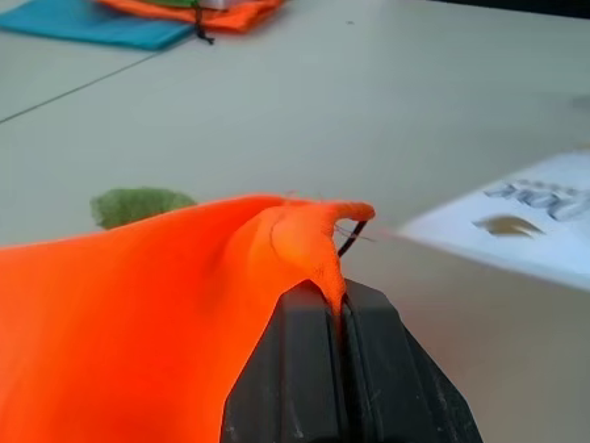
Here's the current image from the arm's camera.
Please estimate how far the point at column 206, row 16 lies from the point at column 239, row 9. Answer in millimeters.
about 35 mm
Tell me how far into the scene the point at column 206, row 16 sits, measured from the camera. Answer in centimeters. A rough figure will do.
about 54 cm
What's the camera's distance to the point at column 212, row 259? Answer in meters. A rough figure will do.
about 0.14 m
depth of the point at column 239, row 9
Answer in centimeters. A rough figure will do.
about 54 cm
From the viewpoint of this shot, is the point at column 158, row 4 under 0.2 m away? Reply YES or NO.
NO
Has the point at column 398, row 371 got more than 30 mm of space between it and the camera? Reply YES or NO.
YES
